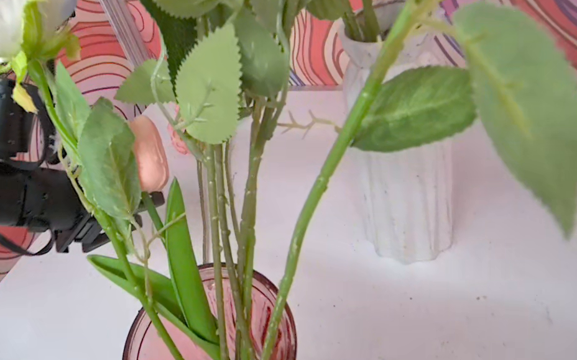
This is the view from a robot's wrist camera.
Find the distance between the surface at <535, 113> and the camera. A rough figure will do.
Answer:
roughly 10 centimetres
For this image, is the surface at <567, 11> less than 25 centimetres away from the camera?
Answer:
no
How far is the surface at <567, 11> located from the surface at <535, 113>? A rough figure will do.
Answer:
roughly 59 centimetres
